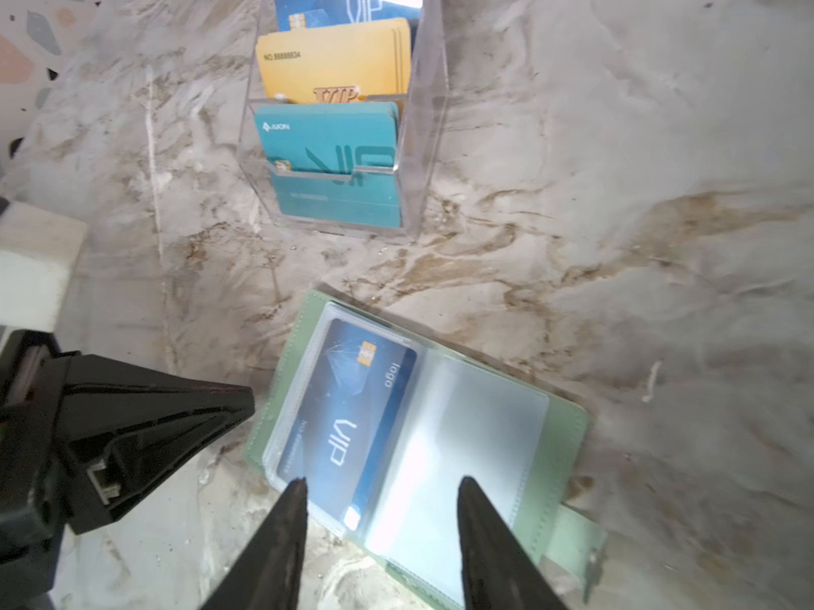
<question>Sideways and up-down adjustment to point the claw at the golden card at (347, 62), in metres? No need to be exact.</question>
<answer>Left: 0.02 m and up: 0.11 m.</answer>
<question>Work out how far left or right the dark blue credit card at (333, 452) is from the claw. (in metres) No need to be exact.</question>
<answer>Left: 0.02 m.</answer>
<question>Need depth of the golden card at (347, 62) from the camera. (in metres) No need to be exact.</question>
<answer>Roughly 0.18 m.</answer>
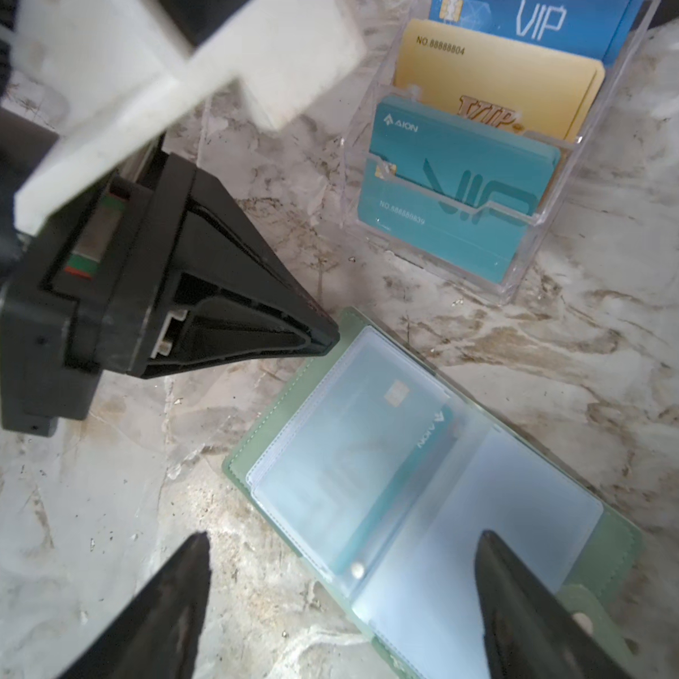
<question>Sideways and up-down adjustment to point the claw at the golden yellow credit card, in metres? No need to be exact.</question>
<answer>Right: 0.08 m and up: 0.10 m.</answer>
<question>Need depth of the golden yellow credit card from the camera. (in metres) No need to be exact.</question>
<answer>Roughly 0.17 m.</answer>
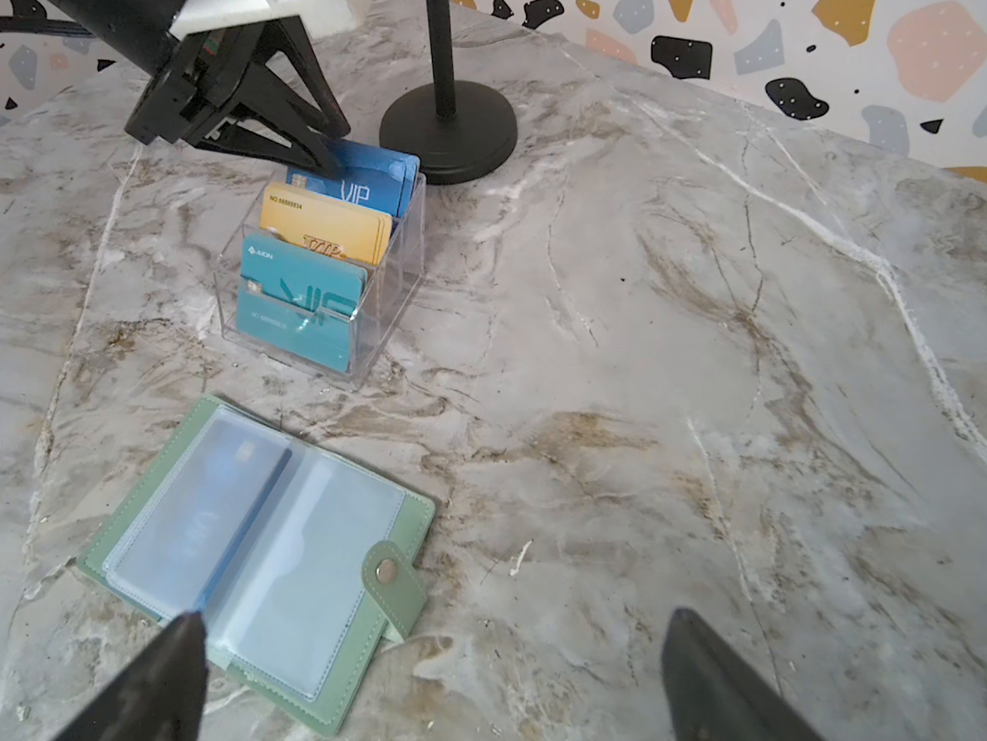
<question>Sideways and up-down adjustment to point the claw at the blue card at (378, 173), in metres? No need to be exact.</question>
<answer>Left: 0.03 m and up: 0.01 m.</answer>
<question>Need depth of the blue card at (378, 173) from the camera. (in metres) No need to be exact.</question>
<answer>Roughly 0.35 m.</answer>
